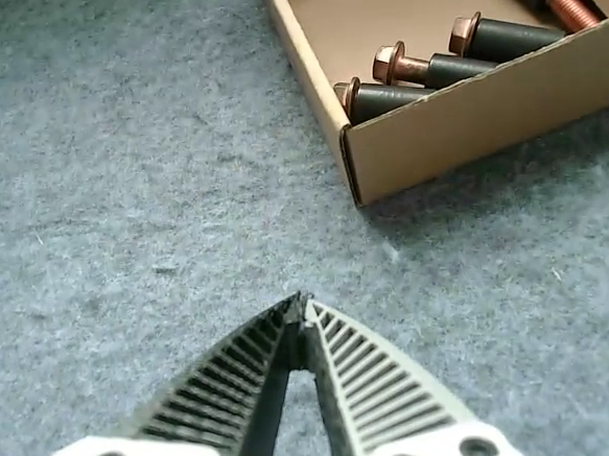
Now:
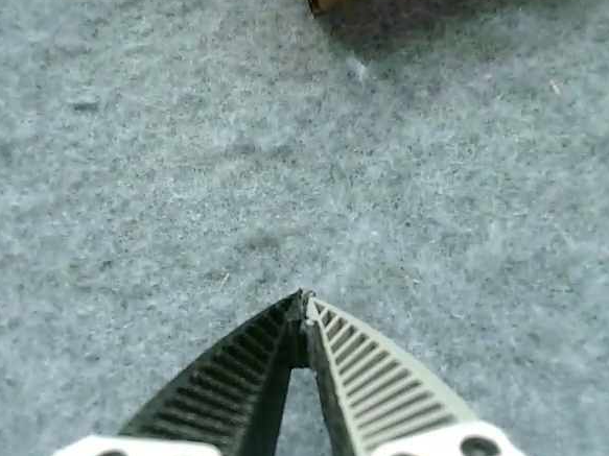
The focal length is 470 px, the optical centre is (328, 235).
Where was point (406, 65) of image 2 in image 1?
[431, 249]
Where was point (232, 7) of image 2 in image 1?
[291, 199]
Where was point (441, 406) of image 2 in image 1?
on the gripper
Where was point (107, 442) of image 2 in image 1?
on the gripper
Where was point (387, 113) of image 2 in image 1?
[415, 288]
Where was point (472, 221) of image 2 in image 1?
[493, 387]
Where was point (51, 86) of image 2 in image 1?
[139, 253]
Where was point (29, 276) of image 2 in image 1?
[96, 418]
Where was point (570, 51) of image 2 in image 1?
[567, 245]
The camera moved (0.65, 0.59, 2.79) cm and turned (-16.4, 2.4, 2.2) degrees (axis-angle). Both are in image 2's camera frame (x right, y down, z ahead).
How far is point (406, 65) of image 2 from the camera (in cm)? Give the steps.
Match in image 1: (431, 249)
Lens distortion: small
With the camera's turn undone = (431, 249) rotated by (16.4, -2.4, -2.2) degrees = (411, 108)
Shift in y = 108 - 65 = 43 px
Pixels from centre = 108 - 235 = -127 px
Depth = (focal length * move down - pixels from centre * move ahead) / shift = (470 * 0.59 - (-127) * 2.79) / 43 = (277.3 - (-354.33)) / 43 = 631.63 / 43 = 14.7 cm
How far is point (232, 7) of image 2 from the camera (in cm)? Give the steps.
Match in image 1: (291, 199)
Lens distortion: small
With the camera's turn undone = (291, 199) rotated by (16.4, -2.4, -2.2) degrees = (264, 58)
Shift in y = 58 - 7 = 51 px
Pixels from centre = 58 - 235 = -177 px
Depth = (focal length * move down - pixels from centre * move ahead) / shift = (470 * 0.59 - (-177) * 2.79) / 51 = (277.3 - (-493.83)) / 51 = 771.13 / 51 = 15.1 cm
